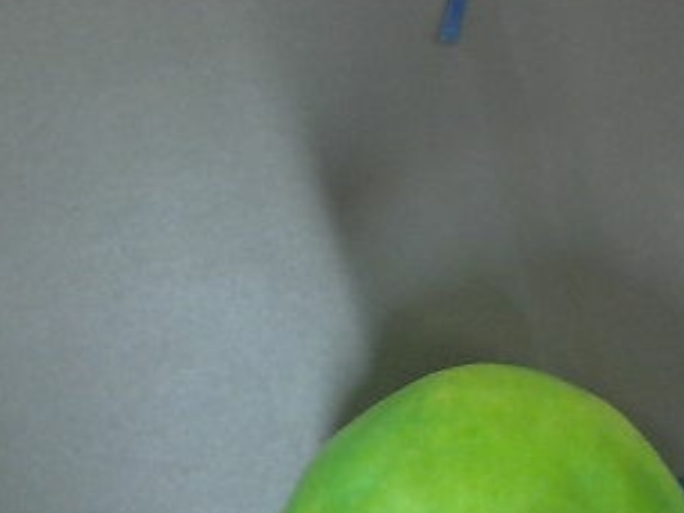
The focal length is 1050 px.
Taking the spot at pixel (491, 457) as the reference, the spot at pixel (471, 210) is farther away by 3.3 centimeters.
From the lens, the spot at pixel (394, 199) is about 19.4 centimeters away.
From the lens, the spot at pixel (559, 82) is about 18.4 centimeters away.
The estimated depth of the spot at pixel (39, 84) from the camera is 19.6 centimeters.
The range from the camera to the spot at pixel (518, 1) is 18.1 centimeters.
The estimated depth of the spot at pixel (91, 376) from the camera is 21.1 centimeters.
